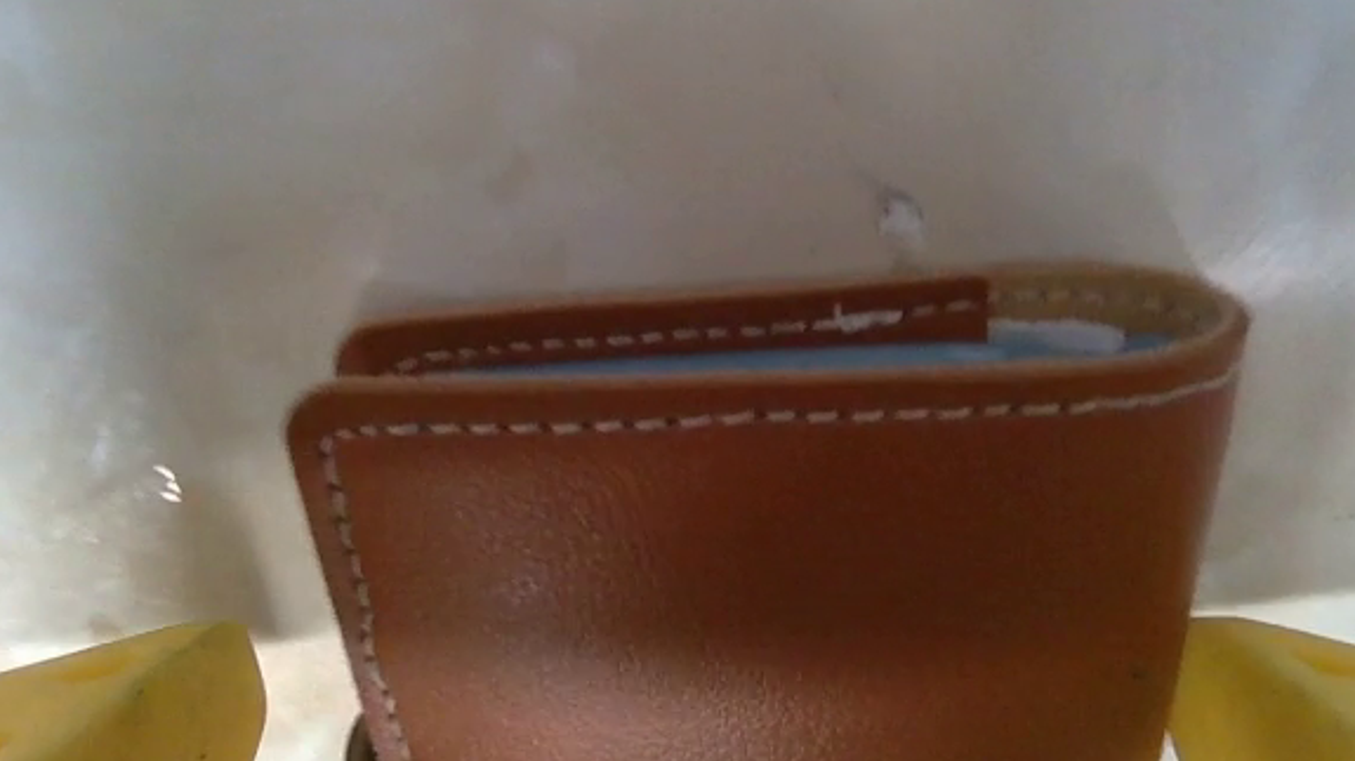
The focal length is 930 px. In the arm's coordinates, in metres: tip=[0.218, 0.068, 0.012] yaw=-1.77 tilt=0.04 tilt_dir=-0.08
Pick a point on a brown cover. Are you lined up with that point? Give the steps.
Brown cover: pixel (854, 620)
Spot straight below the gripper: (715, 664)
Gap right in the picture ≈ 0.010 m
Gap up in the picture ≈ 0.023 m
Picture right, in the arm's axes = (cos(yaw), sin(yaw)) = (cos(-1.77), sin(-1.77)) = (-0.198, -0.980)
Picture up, in the arm's axes = (-sin(yaw), cos(yaw)) = (0.980, -0.198)
Move = gap right · picture right + gap up · picture up = 0.010 · (-0.198, -0.980) + 0.023 · (0.980, -0.198) = (0.021, -0.014) m
New position = tip + move = (0.218, 0.068) + (0.021, -0.014) = (0.239, 0.054) m
Length of the move = √(0.021² + (-0.014)²) = 0.025 m
Lined up (within 0.02 m)? 0.025 ≥ 0.02, so no
